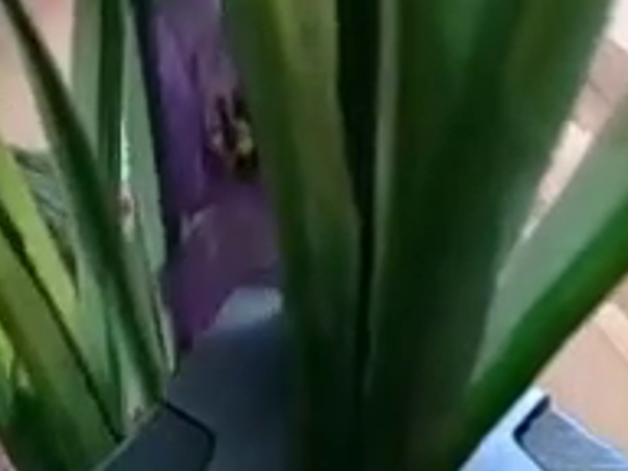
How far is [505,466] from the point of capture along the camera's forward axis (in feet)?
0.227

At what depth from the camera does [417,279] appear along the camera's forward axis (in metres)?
0.076

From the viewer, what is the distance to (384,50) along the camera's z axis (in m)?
0.070

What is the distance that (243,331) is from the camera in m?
0.089

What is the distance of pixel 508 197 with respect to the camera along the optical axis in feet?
0.246

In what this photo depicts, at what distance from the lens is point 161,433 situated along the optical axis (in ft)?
0.234

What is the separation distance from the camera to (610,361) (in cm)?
37.9

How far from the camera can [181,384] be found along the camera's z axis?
0.258 feet

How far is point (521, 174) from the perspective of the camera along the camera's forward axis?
7.5 centimetres

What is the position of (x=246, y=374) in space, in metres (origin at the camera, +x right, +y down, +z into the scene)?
(-0.005, 0.010, 0.081)
